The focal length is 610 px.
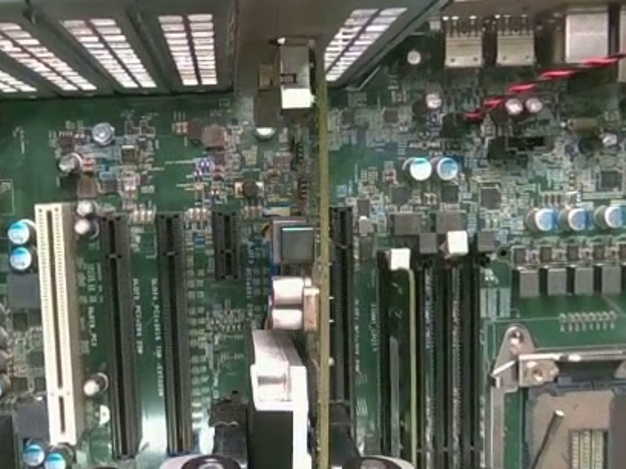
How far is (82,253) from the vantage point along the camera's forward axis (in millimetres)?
213

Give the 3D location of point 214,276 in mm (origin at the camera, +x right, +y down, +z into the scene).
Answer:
(-36, 15, 219)

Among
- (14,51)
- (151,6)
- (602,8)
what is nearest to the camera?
(151,6)

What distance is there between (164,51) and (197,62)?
1.8 cm

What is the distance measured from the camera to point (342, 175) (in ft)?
0.74

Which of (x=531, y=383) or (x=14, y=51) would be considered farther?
(x=531, y=383)

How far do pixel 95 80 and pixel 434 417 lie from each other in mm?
172

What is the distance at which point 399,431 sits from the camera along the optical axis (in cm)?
23.1

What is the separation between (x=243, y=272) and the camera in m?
0.22

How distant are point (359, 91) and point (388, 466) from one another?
5.76 inches

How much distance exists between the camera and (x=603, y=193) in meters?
0.24

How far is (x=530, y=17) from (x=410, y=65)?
0.136 feet

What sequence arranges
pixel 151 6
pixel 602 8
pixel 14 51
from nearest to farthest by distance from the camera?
1. pixel 151 6
2. pixel 14 51
3. pixel 602 8

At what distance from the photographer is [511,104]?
0.22 m

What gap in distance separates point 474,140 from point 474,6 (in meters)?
0.05

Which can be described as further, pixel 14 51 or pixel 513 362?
pixel 513 362

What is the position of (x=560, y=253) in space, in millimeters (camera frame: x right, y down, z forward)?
(92, 7, 238)

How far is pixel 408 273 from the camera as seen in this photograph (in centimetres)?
20.1

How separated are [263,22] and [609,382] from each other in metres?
0.20

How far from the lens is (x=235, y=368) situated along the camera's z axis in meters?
0.22

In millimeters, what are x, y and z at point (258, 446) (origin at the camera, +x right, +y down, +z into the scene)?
(-11, 42, 117)

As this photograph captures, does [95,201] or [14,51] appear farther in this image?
[95,201]

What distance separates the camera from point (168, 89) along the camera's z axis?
207 mm
